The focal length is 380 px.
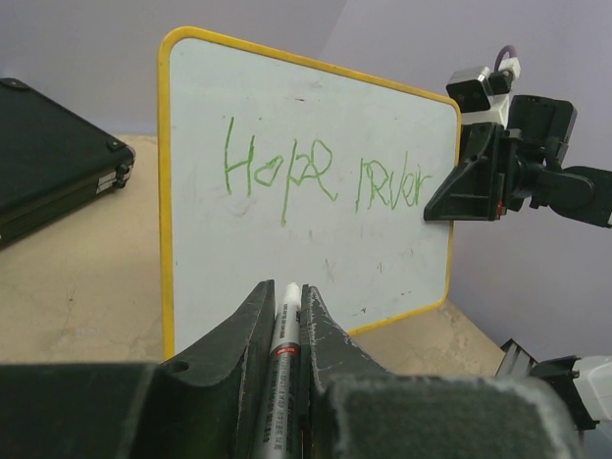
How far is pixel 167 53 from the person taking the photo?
0.681 ft

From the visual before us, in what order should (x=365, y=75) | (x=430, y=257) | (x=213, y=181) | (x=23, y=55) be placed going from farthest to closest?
(x=23, y=55) → (x=430, y=257) → (x=365, y=75) → (x=213, y=181)

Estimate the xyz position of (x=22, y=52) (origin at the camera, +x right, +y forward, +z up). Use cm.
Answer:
(-38.5, 51.8, 24.0)

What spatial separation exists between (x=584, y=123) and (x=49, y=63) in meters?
0.847

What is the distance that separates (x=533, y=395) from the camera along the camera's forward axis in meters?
0.035

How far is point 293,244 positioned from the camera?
27.5cm

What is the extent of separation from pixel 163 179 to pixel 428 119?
25.1 centimetres

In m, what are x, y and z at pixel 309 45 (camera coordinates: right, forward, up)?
(0.008, 0.887, 0.427)

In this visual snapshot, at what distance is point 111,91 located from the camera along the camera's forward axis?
0.638 m

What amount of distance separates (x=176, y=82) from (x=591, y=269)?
0.742 metres

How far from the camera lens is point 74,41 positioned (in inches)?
21.74

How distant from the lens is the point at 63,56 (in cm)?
55.5

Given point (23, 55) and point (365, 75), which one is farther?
point (23, 55)

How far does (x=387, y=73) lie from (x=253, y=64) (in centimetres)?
68.1

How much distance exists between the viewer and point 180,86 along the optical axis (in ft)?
0.703

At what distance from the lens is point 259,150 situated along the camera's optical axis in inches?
9.82

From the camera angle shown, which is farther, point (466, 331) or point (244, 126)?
point (466, 331)

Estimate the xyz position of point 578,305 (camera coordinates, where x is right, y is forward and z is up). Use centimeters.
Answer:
(49.2, 67.9, -13.7)

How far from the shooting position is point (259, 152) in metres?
0.249

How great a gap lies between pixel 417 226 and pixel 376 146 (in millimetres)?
93

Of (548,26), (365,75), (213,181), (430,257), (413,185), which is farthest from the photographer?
(548,26)

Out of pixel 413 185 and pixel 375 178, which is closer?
pixel 375 178

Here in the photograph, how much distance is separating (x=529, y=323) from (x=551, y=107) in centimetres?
47.4
